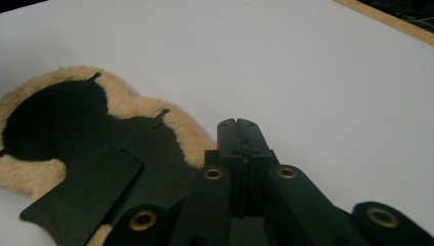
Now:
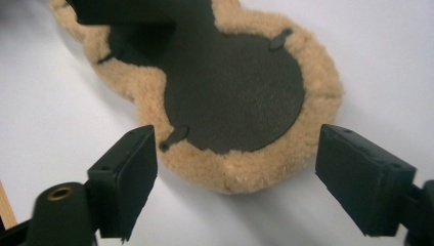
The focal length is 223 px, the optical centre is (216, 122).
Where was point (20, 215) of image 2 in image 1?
out of view
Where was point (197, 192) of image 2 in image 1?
out of view
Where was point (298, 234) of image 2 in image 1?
out of view
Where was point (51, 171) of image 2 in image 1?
out of view
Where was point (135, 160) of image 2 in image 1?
on the gripper
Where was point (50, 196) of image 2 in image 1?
on the gripper
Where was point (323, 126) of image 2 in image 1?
on the gripper
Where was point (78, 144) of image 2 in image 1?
out of view
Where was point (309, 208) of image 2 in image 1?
out of view
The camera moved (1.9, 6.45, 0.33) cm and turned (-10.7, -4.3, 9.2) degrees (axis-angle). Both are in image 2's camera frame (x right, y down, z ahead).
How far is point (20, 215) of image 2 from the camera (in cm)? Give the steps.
Match in image 1: out of view, so can't triangulate
Depth by eye ≈ 16.2 cm
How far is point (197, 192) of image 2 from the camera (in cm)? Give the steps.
Match in image 1: out of view, so can't triangulate
Depth by eye ≈ 15.0 cm
